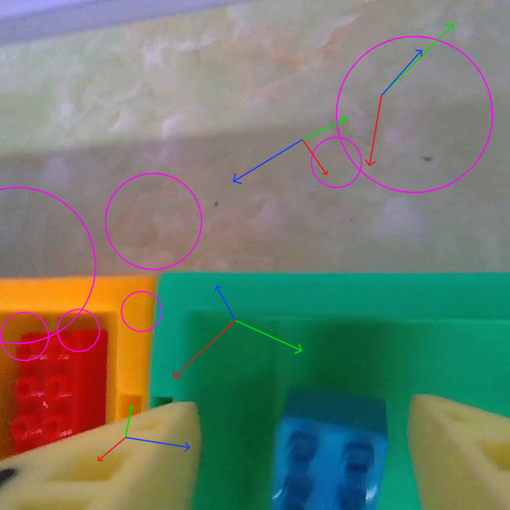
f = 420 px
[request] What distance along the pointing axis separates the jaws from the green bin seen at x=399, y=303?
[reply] 1.1 centimetres.
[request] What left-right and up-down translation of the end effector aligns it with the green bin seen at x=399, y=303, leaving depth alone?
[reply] Right by 2.2 centimetres and up by 2.3 centimetres.
